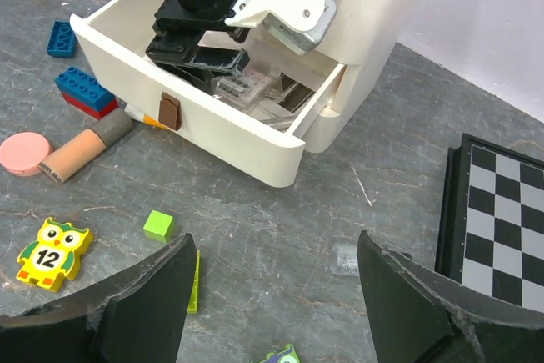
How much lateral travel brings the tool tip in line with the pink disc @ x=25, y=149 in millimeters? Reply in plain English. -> In the left-right direction, the pink disc @ x=25, y=149 is displaced from the claw by 298 millimetres to the left.
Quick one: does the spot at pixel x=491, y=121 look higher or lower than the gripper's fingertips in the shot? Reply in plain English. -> In the shot, the spot at pixel x=491, y=121 appears higher than the gripper's fingertips.
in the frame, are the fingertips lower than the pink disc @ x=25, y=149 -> Yes.
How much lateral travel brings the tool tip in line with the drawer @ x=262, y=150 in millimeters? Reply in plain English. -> In the left-right direction, the drawer @ x=262, y=150 is displaced from the claw by 14 millimetres to the left.
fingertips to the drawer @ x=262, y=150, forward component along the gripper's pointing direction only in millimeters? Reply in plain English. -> Looking down the gripper's axis, the fingertips are behind the drawer @ x=262, y=150 by 167 millimetres.
